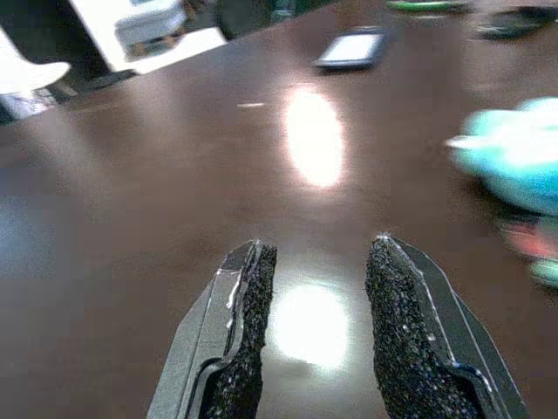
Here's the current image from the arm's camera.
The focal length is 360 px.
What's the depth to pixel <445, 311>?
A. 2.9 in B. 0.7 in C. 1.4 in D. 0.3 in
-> A. 2.9 in
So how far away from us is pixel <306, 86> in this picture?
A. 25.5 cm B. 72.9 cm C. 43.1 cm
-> C. 43.1 cm
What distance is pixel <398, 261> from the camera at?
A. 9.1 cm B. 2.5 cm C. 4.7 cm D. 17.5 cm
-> A. 9.1 cm
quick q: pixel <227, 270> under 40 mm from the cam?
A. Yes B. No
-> B. No
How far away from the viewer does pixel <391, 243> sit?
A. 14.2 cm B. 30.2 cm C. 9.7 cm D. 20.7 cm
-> C. 9.7 cm
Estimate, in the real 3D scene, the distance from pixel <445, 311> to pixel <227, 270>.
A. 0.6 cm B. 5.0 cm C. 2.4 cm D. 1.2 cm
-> B. 5.0 cm
